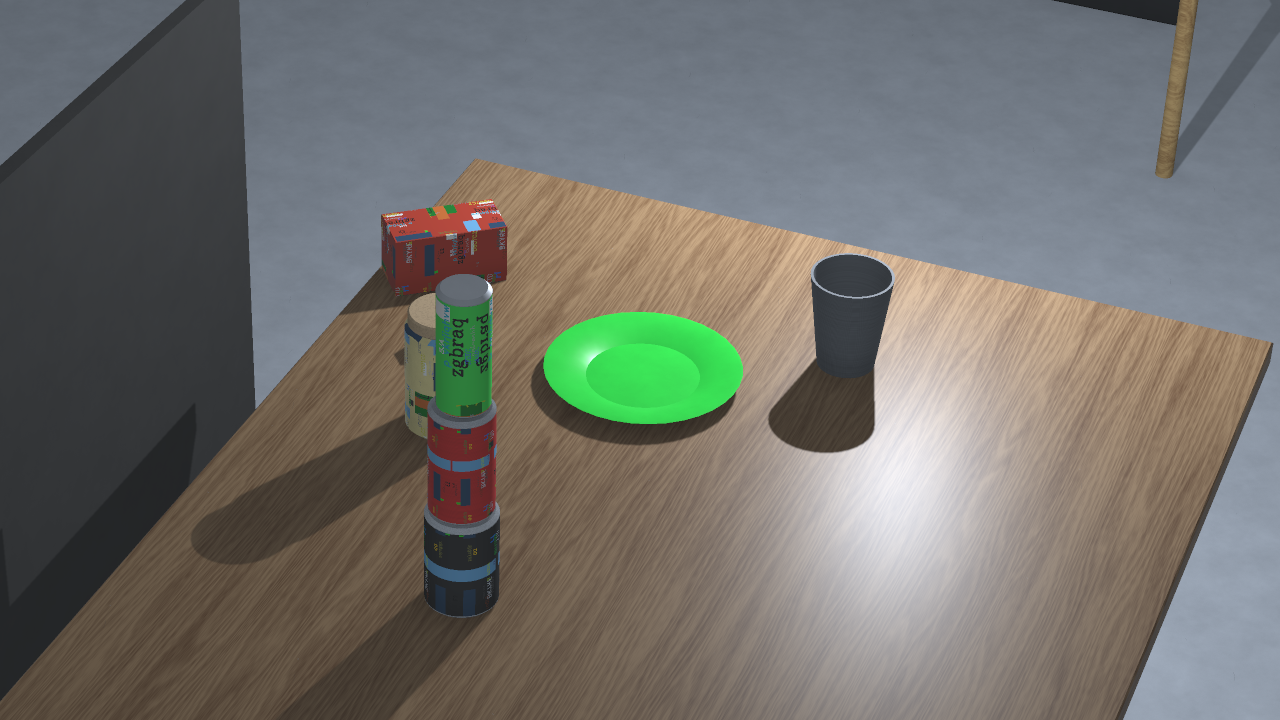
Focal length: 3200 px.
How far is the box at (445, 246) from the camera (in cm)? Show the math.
Physical span ≈ 14.1 cm
Edges: (382, 256), (506, 238)
Span in pixels = sqrt((506 - 382)^2 + (256 - 238)^2) = 125 px
Distance = focal length * physical span / span in pixels = 3200 * 14.1 / 125 = 361.0 cm
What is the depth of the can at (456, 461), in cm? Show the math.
Physical span ≈ 6.5 cm
Edges: (427, 461), (495, 461)
Span in pixels = 495 - 427 = 68 px
Distance = focal length * physical span / span in pixels = 3200 * 6.5 / 68 = 305.9 cm
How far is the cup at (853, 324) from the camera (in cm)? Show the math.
Physical span ≈ 13.7 cm
Edges: (853, 253), (853, 377)
Span in pixels = 377 - 253 = 124 px
Distance = focal length * physical span / span in pixels = 3200 * 13.7 / 124 = 353.5 cm
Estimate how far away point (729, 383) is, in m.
3.48
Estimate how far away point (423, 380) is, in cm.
334.7
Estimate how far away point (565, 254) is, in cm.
371.0
